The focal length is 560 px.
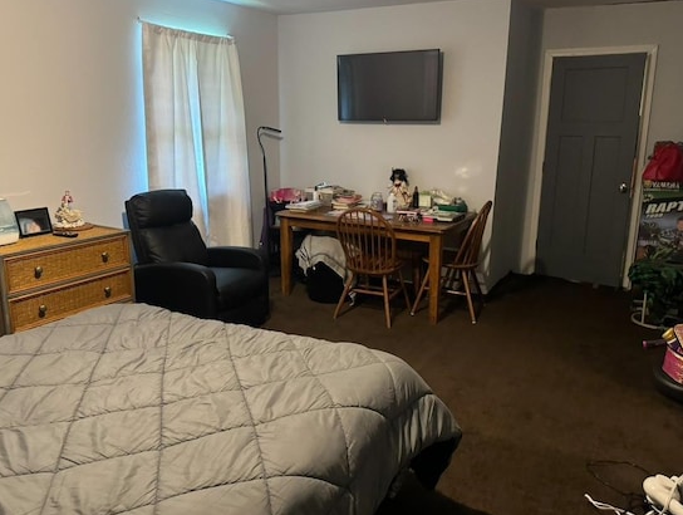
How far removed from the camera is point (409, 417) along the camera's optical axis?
1.90 metres

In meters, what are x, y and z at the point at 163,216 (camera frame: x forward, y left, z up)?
(3.94, 1.25, 0.29)

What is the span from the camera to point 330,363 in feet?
6.32

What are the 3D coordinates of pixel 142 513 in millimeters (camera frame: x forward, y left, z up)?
(1234, 437, -562)

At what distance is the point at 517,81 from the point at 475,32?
1.91ft

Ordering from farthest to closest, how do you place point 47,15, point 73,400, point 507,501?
point 47,15
point 507,501
point 73,400

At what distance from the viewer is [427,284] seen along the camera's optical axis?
14.8 feet

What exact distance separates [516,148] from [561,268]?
4.12 ft

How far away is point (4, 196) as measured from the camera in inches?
126

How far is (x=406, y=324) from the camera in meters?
4.19

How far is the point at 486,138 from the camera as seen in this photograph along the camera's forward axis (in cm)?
458

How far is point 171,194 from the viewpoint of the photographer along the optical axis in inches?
158

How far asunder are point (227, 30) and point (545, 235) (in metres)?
3.43

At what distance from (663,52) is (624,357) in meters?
2.63

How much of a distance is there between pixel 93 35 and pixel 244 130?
151 centimetres

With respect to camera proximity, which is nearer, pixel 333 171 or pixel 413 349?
pixel 413 349

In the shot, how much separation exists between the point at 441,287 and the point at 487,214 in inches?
29.2

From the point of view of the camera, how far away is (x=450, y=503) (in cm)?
224

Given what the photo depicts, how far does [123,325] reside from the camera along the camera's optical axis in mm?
2240

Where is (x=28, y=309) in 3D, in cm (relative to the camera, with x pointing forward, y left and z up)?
(280, 156, -26)

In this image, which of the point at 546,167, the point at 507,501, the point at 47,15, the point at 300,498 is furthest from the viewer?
the point at 546,167

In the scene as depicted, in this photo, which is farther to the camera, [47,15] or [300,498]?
[47,15]

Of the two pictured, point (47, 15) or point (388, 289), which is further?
point (388, 289)
